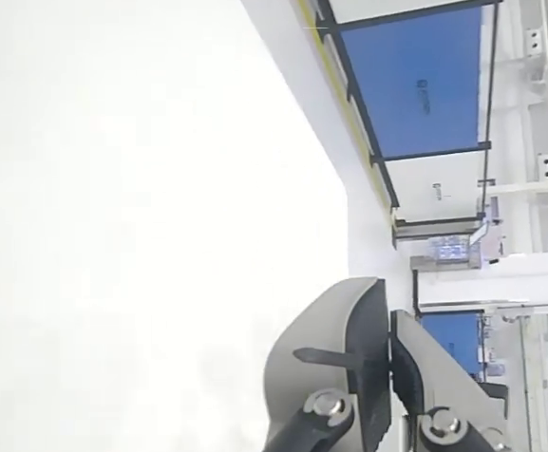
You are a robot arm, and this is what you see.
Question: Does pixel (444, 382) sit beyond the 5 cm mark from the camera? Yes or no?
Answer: yes

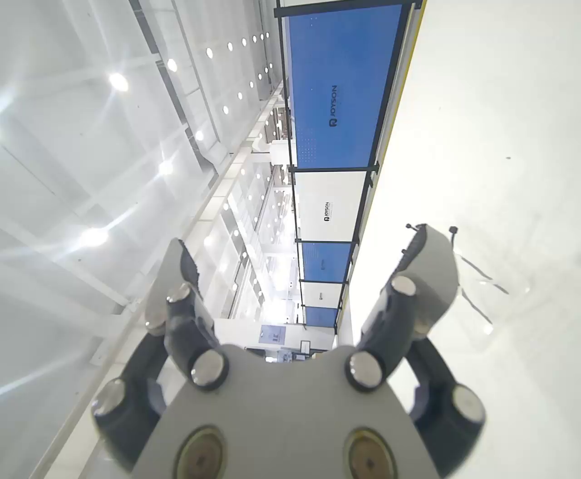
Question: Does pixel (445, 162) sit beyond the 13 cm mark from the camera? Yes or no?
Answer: yes

